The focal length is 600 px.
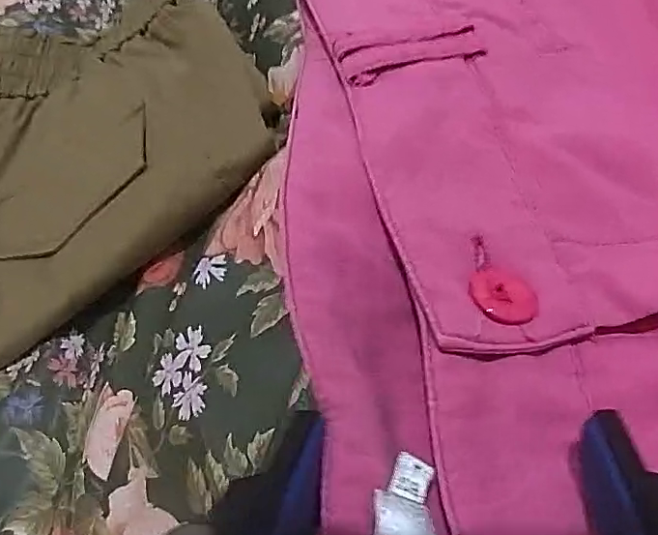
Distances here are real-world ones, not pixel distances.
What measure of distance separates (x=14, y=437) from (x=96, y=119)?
0.526 ft

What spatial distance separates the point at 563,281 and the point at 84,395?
0.20 metres

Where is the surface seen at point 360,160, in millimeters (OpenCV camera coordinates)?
(8, -29, 161)

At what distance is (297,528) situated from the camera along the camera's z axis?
95 mm

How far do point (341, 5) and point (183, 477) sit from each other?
0.542 ft

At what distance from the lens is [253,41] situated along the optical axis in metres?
0.28

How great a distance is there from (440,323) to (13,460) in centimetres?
20.7

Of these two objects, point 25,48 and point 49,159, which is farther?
point 25,48

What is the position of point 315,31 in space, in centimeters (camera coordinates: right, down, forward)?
(-0.7, -8.4, 20.1)

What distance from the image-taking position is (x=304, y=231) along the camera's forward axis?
0.15 meters

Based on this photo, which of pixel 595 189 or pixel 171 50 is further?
pixel 171 50

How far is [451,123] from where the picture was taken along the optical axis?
16.8 centimetres

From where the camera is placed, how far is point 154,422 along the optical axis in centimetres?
16.7

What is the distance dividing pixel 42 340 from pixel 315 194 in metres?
0.18

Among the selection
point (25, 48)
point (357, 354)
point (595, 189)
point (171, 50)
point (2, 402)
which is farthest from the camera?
point (25, 48)

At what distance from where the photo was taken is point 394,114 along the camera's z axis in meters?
0.17

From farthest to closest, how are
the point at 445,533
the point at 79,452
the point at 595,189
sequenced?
the point at 79,452 → the point at 595,189 → the point at 445,533

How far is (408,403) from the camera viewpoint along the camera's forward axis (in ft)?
0.41

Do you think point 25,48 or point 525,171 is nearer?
point 525,171

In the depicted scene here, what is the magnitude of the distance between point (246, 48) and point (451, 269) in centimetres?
19.4

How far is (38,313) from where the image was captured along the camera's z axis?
10.05 inches

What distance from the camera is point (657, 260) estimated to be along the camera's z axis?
5.73 inches

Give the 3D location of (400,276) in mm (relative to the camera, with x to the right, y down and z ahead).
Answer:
(17, 2, 140)
